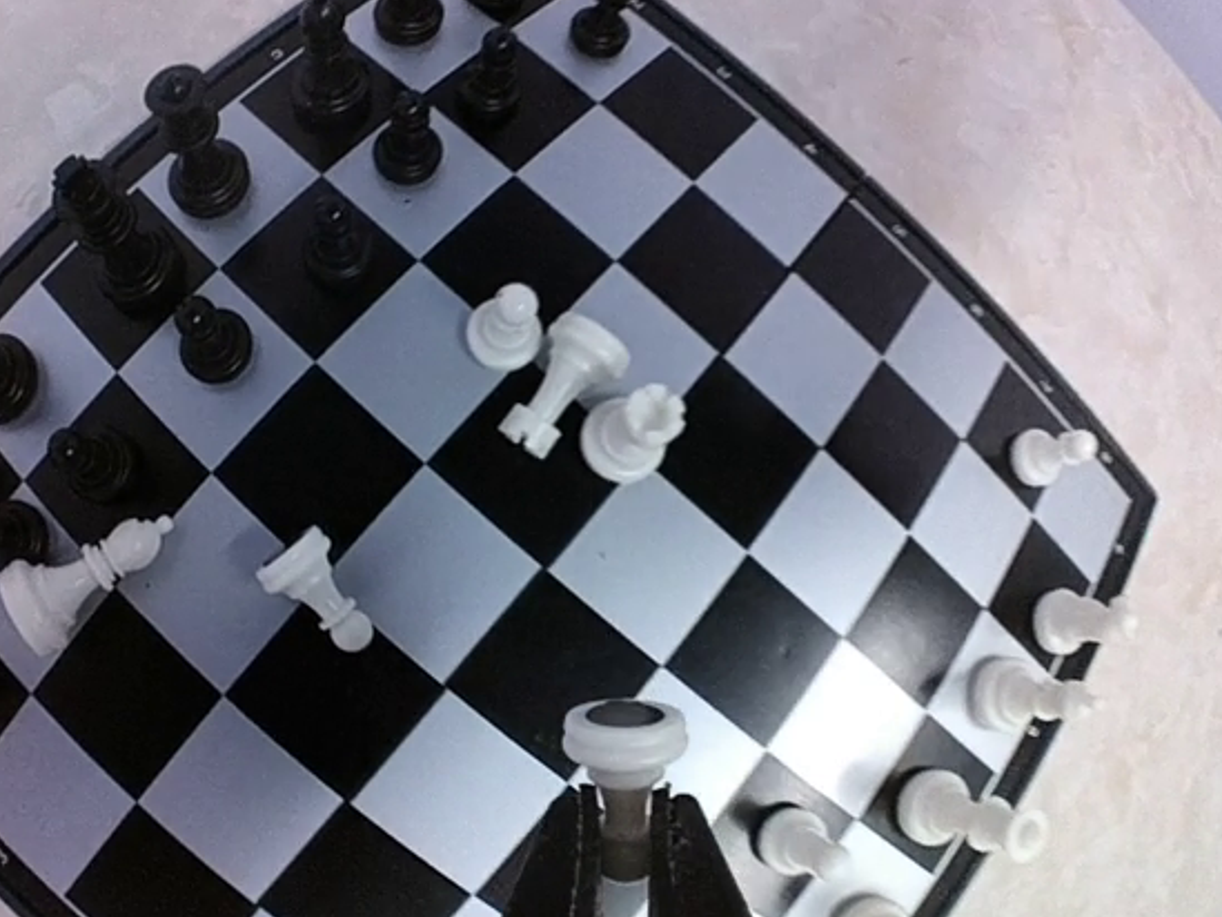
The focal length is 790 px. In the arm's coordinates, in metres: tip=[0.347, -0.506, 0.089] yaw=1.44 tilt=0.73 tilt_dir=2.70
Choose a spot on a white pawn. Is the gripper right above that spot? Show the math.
White pawn: pixel (626, 435)
Where the gripper would land: (622, 826)
Error right in the picture: about 0.016 m
Error up in the picture: about 0.064 m
Picture right, in the arm's axes = (cos(yaw), sin(yaw)) = (cos(1.44), sin(1.44)) = (0.130, 0.991)
Picture up, in the arm's axes = (-sin(yaw), cos(yaw)) = (-0.991, 0.130)
Move = error right * picture right + error up * picture up = 0.016 * (0.130, 0.991) + 0.064 * (-0.991, 0.130) = (-0.061, 0.024) m
Target = tip + move = (0.347, -0.506) + (-0.061, 0.024) = (0.286, -0.482) m
Distance to move = sqrt((-0.061)^2 + 0.024^2) = 0.066 m
Lined up (within 0.02 m)? 0.066 >= 0.02, so no
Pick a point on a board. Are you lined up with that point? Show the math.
Board: pixel (205, 786)
Where the gripper would land: (622, 826)
Error right in the picture: about -0.070 m
Error up in the picture: about -0.008 m, ignoring height (the point only appears above the landing spot because of the viewpoint)
Picture right, in the arm's axes = (cos(yaw), sin(yaw)) = (cos(1.44), sin(1.44)) = (0.130, 0.991)
Picture up, in the arm's axes = (-sin(yaw), cos(yaw)) = (-0.991, 0.130)
Move = error right * picture right + error up * picture up = -0.070 * (0.130, 0.991) + (-0.008) * (-0.991, 0.130) = (-0.001, -0.070) m
Target = tip + move = (0.347, -0.506) + (-0.001, -0.070) = (0.346, -0.576) m
Distance to move = sqrt((-0.001)^2 + (-0.070)^2) = 0.070 m
Lined up (within 0.02 m)? 0.070 >= 0.02, so no
